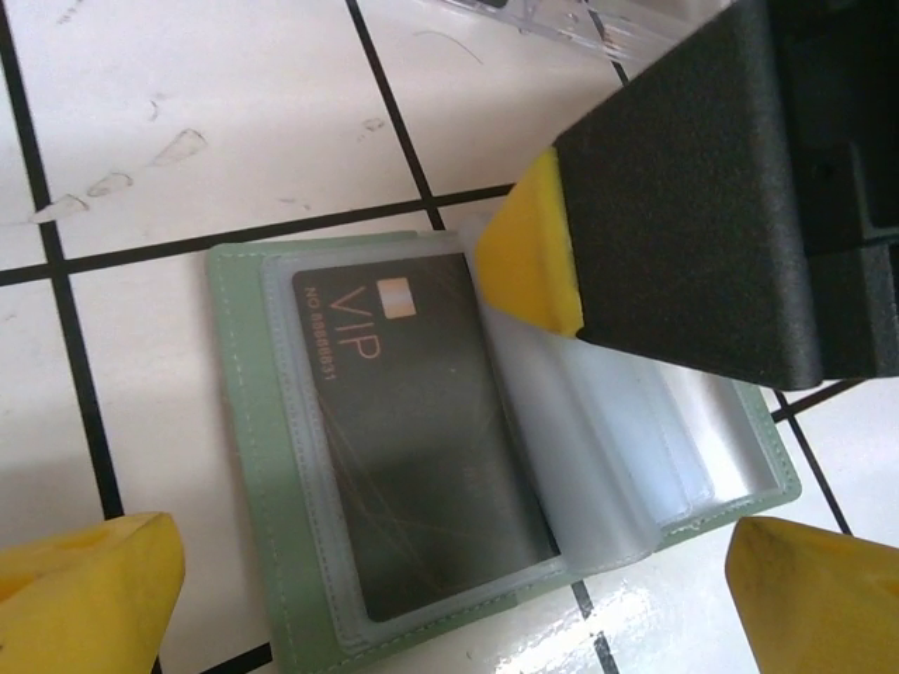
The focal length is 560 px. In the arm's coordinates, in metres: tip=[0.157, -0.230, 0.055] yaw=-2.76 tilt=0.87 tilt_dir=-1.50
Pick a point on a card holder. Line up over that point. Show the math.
Card holder: pixel (239, 421)
Spot straight below the gripper: (394, 542)
Error right in the image ≈ -0.039 m
Error up in the image ≈ 0.027 m
Image right, in the arm's axes = (cos(yaw), sin(yaw)) = (cos(-2.76), sin(-2.76)) = (-0.928, -0.372)
Image up, in the arm's axes = (-sin(yaw), cos(yaw)) = (0.372, -0.928)
Move = error right × image right + error up × image up = -0.039 × (-0.928, -0.372) + 0.027 × (0.372, -0.928) = (0.046, -0.011) m
New position = tip + move = (0.157, -0.230) + (0.046, -0.011) = (0.203, -0.241) m
Distance to move = √(0.046² + (-0.011)²) = 0.047 m
Already lined up (within 0.02 m)? 0.047 ≥ 0.02, so no
